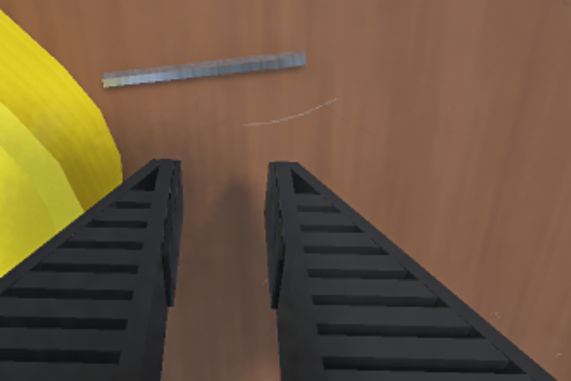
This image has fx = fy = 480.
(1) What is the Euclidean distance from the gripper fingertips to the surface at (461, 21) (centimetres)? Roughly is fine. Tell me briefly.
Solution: Around 6 cm, I'd say.
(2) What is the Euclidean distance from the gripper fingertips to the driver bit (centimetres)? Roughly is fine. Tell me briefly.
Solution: Around 3 cm, I'd say.
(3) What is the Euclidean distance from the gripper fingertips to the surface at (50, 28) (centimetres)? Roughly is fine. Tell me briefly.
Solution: Around 5 cm, I'd say.
